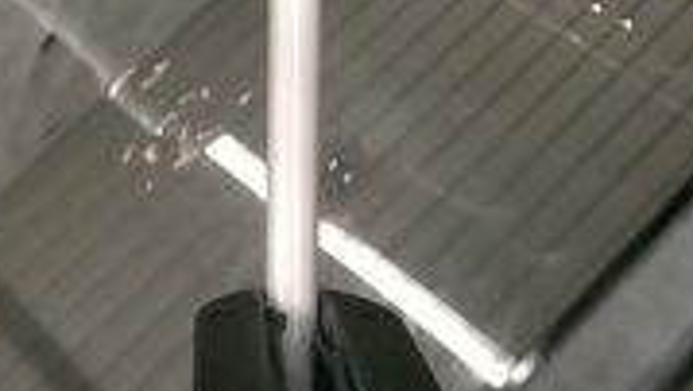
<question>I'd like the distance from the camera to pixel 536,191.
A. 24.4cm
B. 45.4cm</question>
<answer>A.</answer>
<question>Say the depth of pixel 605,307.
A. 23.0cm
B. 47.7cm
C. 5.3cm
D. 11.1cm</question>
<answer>A.</answer>
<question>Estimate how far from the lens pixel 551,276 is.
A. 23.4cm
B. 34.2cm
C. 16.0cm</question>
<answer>A.</answer>
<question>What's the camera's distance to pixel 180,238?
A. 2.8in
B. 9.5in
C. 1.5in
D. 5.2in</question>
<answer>B.</answer>
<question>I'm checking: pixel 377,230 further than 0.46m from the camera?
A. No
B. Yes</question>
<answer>A.</answer>
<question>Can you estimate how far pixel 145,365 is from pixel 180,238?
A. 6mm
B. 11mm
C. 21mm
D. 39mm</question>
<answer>D.</answer>
